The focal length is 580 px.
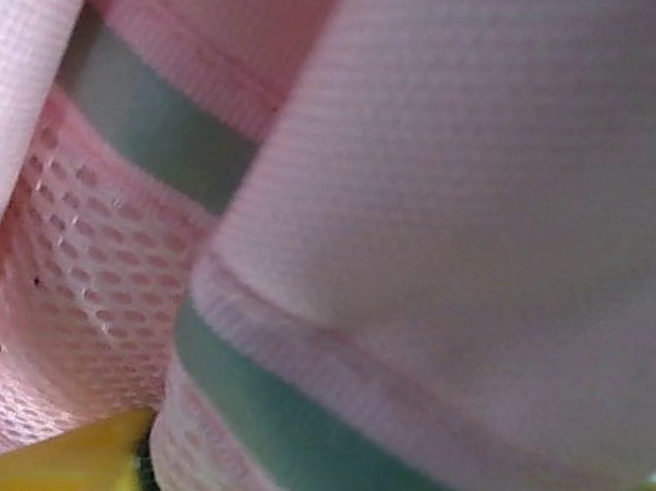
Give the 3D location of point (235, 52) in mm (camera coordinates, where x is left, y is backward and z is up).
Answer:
(12, -71, 25)

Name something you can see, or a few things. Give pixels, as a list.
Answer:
- grey-green band [292, 438]

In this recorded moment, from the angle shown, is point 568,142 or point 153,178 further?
point 153,178

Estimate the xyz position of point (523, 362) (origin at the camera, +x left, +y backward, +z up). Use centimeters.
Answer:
(-1.9, -5.9, -1.1)

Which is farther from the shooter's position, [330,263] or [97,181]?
[97,181]

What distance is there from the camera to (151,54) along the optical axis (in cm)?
7.2

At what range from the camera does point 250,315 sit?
0.201ft

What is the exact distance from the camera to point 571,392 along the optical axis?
0.196ft

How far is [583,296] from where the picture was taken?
0.058 meters

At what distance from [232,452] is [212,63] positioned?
0.047 m

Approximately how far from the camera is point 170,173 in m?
0.077

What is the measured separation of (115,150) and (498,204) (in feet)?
0.171

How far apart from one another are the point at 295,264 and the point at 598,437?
0.116 ft

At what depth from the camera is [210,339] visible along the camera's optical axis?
2.44 inches

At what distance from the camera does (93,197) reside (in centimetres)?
7.9

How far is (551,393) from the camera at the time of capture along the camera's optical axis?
0.060m

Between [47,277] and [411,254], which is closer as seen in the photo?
[411,254]
